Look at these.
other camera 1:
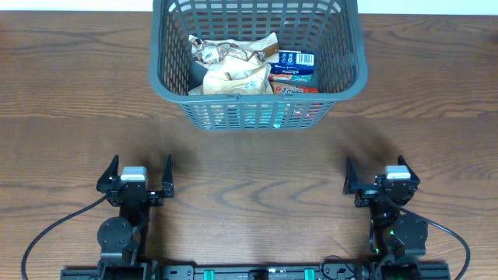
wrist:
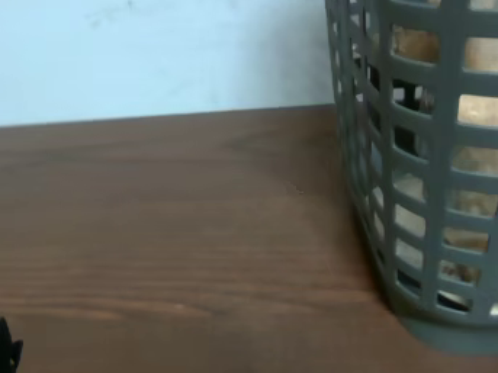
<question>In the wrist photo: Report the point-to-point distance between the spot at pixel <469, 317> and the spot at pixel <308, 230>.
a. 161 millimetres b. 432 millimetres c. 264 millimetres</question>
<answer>a. 161 millimetres</answer>
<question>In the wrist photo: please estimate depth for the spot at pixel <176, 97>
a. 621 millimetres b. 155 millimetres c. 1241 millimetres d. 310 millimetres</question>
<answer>a. 621 millimetres</answer>
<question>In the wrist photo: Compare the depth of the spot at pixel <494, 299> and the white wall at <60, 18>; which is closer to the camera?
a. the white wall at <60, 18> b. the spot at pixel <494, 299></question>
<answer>b. the spot at pixel <494, 299></answer>
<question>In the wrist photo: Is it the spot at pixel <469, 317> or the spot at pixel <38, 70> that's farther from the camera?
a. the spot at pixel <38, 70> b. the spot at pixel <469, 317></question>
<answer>a. the spot at pixel <38, 70></answer>
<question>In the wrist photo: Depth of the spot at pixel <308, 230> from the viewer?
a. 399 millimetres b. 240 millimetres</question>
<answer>a. 399 millimetres</answer>
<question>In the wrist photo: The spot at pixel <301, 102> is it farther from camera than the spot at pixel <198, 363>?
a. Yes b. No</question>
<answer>a. Yes</answer>
